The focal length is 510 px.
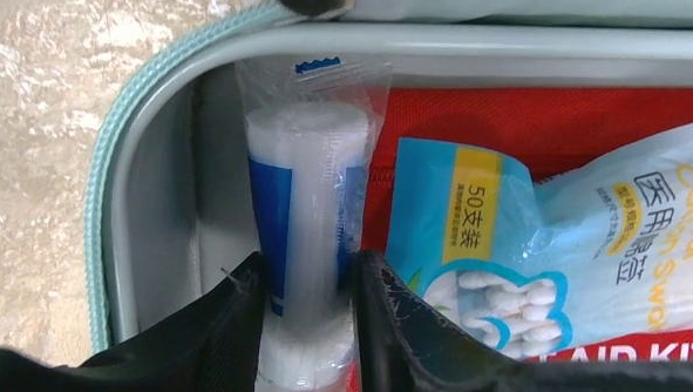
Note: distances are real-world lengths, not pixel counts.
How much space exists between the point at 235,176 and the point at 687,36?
12.7cm

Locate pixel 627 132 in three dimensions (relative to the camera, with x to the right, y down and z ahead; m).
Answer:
(0.091, -0.021, 0.162)

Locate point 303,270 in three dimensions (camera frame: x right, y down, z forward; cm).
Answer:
(-1.1, 1.9, 13.0)

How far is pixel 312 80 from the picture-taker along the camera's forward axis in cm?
13.4

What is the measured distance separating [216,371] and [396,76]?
0.331 ft

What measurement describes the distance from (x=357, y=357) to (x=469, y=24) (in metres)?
0.098

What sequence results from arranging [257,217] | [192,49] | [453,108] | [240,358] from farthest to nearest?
[453,108], [257,217], [240,358], [192,49]

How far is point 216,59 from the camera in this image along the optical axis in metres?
0.083

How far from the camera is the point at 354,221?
0.130 m

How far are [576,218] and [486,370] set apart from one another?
8.6 cm

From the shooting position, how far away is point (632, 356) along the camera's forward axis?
19.1cm

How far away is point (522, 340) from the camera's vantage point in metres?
0.163

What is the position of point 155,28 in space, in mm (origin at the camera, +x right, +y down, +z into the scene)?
(-60, -52, 154)

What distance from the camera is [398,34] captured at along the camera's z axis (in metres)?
0.086

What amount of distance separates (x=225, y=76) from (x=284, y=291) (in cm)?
6.9

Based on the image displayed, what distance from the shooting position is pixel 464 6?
0.281 ft

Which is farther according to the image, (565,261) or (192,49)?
(565,261)

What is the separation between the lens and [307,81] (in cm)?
13.4

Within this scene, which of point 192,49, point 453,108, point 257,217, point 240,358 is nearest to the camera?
point 192,49

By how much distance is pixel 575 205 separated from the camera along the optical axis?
0.460 feet

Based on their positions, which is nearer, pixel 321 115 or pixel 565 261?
pixel 321 115

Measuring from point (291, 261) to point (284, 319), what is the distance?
0.019 meters

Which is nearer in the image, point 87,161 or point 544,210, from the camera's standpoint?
point 544,210
